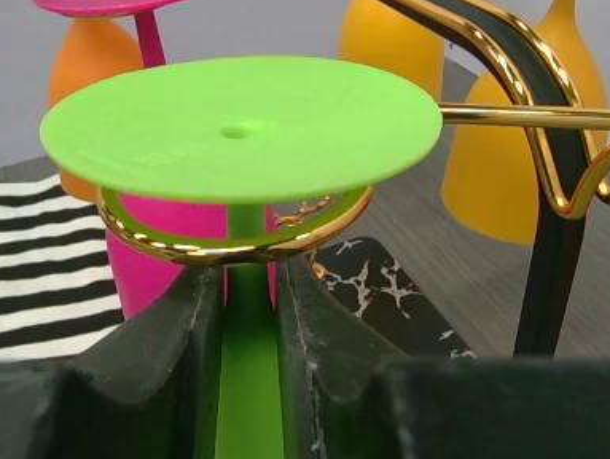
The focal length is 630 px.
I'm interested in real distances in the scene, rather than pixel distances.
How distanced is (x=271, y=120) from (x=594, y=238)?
48.0cm

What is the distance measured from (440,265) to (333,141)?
0.420 metres

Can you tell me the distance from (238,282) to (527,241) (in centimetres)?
26.7

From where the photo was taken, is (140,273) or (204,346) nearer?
(204,346)

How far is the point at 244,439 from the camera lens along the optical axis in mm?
127

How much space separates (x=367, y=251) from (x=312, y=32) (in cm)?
39.4

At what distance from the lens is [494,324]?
0.466 m

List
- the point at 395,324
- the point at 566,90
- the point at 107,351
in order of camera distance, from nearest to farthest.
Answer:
the point at 107,351
the point at 566,90
the point at 395,324

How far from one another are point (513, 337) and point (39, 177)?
0.488m

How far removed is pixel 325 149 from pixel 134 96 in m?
0.045

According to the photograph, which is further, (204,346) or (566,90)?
(566,90)

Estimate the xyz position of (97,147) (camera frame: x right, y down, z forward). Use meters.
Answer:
(-0.036, -0.014, 0.107)

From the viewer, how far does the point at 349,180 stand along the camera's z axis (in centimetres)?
9.8

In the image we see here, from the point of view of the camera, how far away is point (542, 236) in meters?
0.194

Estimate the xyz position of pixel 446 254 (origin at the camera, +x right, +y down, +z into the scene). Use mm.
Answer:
(115, 19, 526)

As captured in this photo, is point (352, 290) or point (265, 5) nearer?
point (352, 290)

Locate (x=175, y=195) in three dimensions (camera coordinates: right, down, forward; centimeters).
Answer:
(-2.0, -0.5, 9.5)

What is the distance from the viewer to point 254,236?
110 mm

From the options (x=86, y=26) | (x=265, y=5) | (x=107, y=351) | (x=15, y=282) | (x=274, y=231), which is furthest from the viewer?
(x=265, y=5)

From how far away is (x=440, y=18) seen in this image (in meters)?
0.202

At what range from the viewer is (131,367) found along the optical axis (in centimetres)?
7.7

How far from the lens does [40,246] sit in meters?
0.551

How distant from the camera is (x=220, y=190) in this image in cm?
9.6
